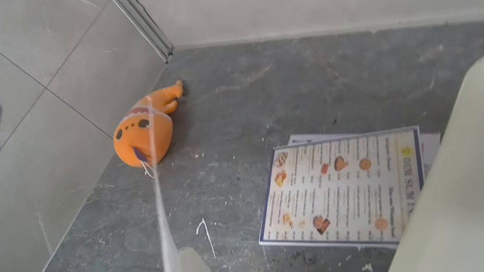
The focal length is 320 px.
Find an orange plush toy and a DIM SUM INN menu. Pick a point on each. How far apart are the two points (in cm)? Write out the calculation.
Orange plush toy: pixel (132, 135), depth ≈ 57.7 cm
DIM SUM INN menu: pixel (344, 186), depth ≈ 41.3 cm
Gap in the image plane ≈ 33.9 cm
Depth gap = 57.7 - 41.3 = 16.4 cm
Straight-line distance = √(gap in the image plane² + depth gap²) = √(33.9² + 16.4²) = 37.7 cm
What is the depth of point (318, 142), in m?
0.468
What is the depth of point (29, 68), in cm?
68.0
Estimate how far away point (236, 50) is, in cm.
69.7
